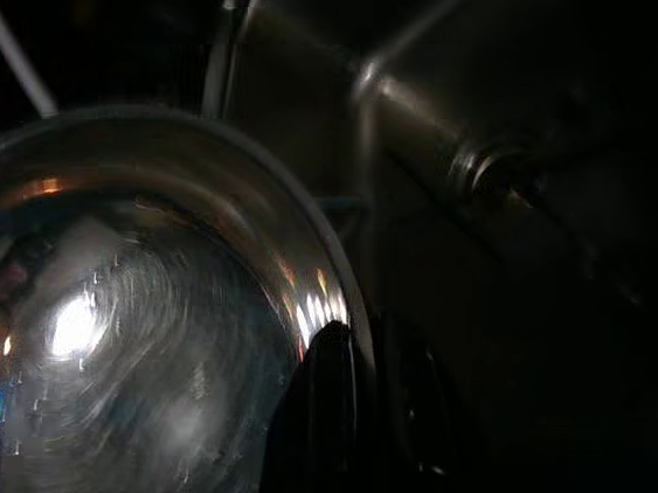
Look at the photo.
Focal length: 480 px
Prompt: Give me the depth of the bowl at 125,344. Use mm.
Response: 140 mm.

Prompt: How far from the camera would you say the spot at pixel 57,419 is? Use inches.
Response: 5.4 in.

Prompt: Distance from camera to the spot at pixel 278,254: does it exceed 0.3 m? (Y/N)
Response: N.

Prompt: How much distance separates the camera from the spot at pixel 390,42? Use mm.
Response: 522 mm.

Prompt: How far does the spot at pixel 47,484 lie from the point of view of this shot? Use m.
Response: 0.129 m.

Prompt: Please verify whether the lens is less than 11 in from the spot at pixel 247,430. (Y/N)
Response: Y.

